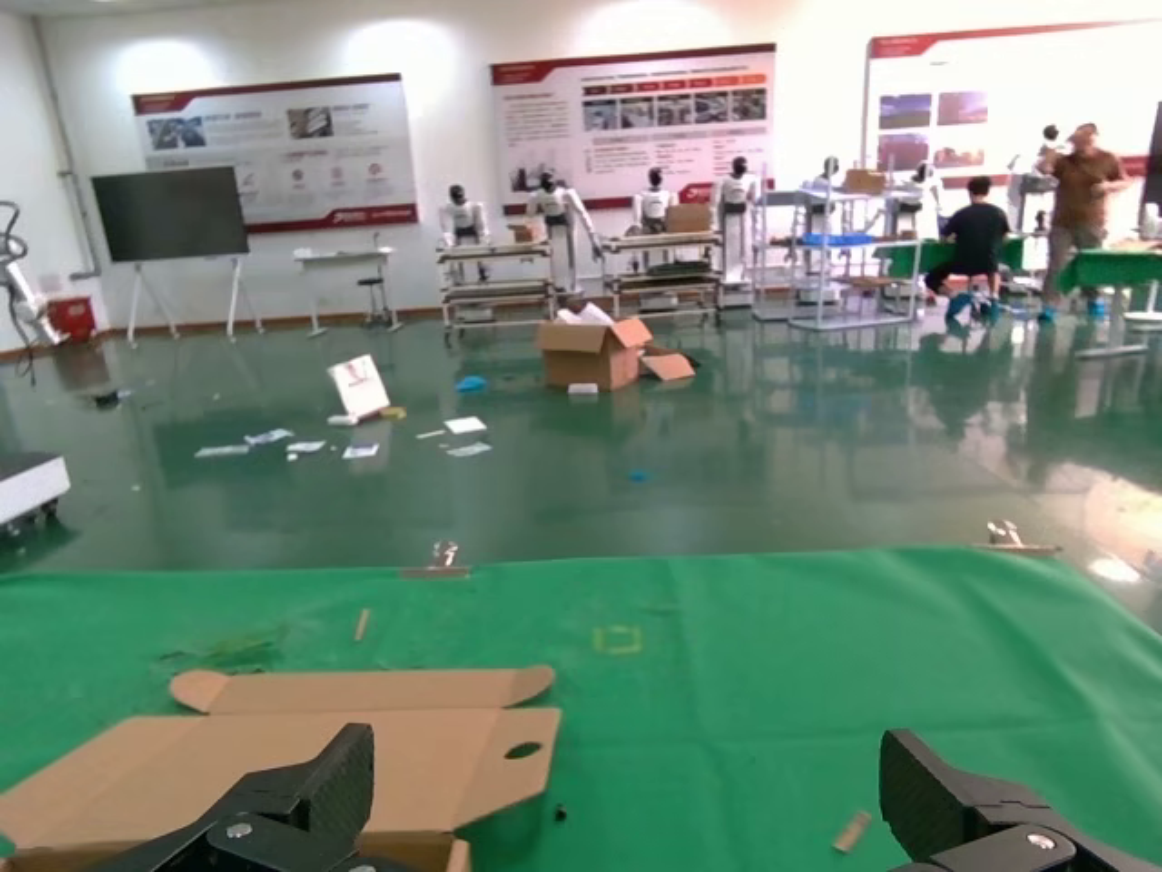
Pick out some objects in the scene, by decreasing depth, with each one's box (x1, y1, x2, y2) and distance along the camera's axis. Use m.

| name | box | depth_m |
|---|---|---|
| metal rack | [601, 231, 721, 318] | 6.798 |
| metal rack | [438, 242, 556, 343] | 6.776 |
| humanoid robot | [527, 171, 603, 292] | 6.672 |
| humanoid robot | [630, 167, 677, 269] | 6.672 |
| humanoid robot | [439, 183, 492, 283] | 6.658 |
| humanoid robot | [710, 156, 759, 285] | 6.593 |
| metal rack | [752, 180, 922, 331] | 6.498 |
| black display screen | [93, 167, 249, 262] | 6.465 |
| red box | [47, 296, 96, 342] | 6.410 |
| humanoid robot | [897, 162, 944, 240] | 6.369 |
| open cardboard box | [537, 318, 694, 391] | 4.282 |
| white paper sheet | [445, 416, 487, 434] | 3.987 |
| open cardboard box | [0, 667, 561, 872] | 0.464 |

